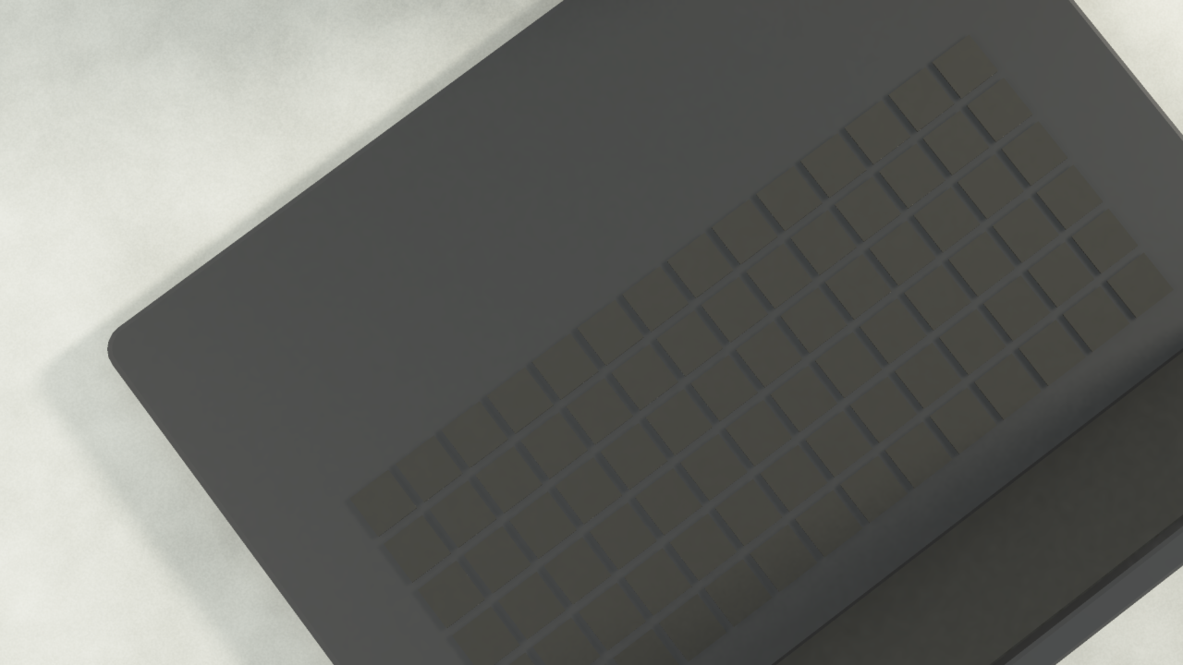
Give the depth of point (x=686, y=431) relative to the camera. 85.5 cm
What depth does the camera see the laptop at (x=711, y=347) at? 85.9 cm
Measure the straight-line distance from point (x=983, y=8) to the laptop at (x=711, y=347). 15.1 cm
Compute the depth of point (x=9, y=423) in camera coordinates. 86.9 cm
